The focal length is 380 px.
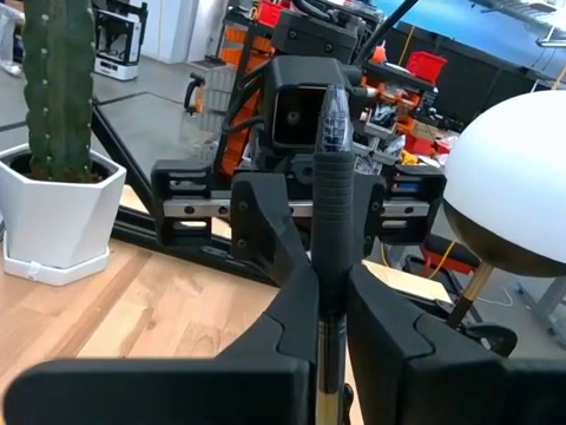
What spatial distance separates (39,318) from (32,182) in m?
0.152

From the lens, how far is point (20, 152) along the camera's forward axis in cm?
46.6

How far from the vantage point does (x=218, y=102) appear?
2.667m

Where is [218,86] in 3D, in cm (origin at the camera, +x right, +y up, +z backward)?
(-44.1, 86.7, -263.1)

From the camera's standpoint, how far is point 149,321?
47.1 centimetres

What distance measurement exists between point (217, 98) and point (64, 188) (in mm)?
2388

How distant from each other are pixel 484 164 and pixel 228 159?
7.328ft

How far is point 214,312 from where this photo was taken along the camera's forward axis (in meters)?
0.521

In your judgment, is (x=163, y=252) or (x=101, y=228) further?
(x=163, y=252)

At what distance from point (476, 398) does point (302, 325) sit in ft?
0.110

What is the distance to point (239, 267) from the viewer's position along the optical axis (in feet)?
1.993

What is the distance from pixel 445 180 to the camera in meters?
0.244

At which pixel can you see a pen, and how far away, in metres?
(331,154), 0.092 metres

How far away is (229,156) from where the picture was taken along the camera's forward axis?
2.509m

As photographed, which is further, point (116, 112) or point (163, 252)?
point (116, 112)

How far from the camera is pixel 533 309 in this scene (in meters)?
2.721

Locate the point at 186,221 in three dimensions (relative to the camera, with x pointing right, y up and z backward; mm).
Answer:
(-61, -6, -244)

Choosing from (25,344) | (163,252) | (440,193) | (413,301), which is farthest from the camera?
(413,301)
